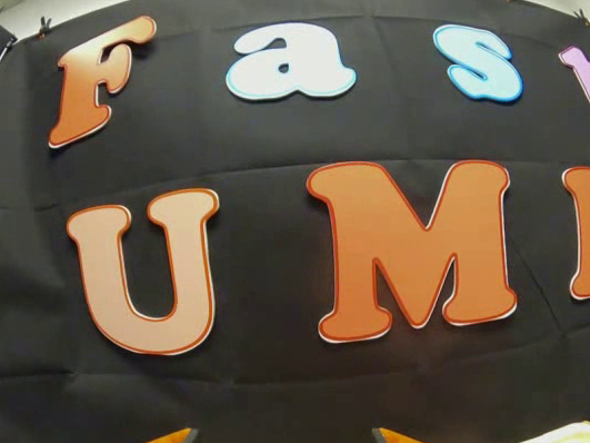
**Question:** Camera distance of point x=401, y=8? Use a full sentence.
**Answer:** The distance from the camera to point x=401, y=8 is 26.9 inches.

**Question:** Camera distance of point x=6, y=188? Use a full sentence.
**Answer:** The distance from the camera to point x=6, y=188 is 22.8 inches.

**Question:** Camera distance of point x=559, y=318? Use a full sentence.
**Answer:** The distance from the camera to point x=559, y=318 is 18.1 inches.

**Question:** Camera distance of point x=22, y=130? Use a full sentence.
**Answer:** The distance from the camera to point x=22, y=130 is 25.1 inches.

